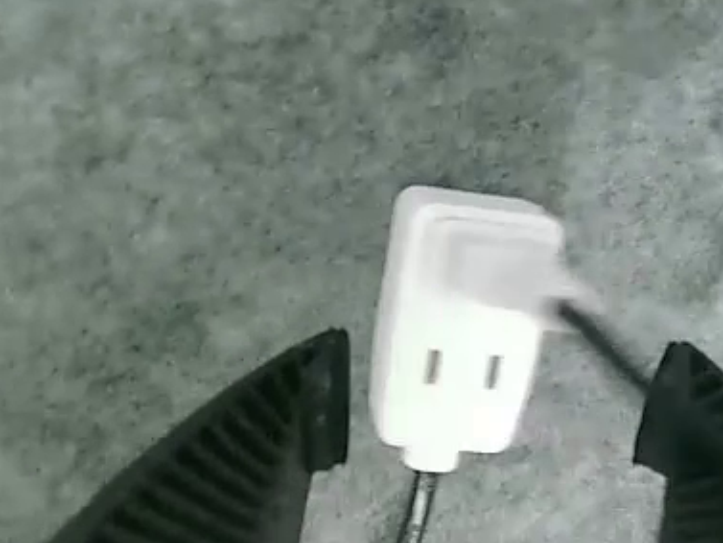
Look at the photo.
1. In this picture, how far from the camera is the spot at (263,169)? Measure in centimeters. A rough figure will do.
17 cm
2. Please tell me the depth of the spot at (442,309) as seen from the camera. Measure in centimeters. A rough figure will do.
16 cm
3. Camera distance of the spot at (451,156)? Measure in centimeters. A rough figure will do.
17 cm
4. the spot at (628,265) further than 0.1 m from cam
Yep
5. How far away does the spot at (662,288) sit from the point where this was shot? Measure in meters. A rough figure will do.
0.19 m
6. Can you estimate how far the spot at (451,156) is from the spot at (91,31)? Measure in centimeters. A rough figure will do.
7 cm
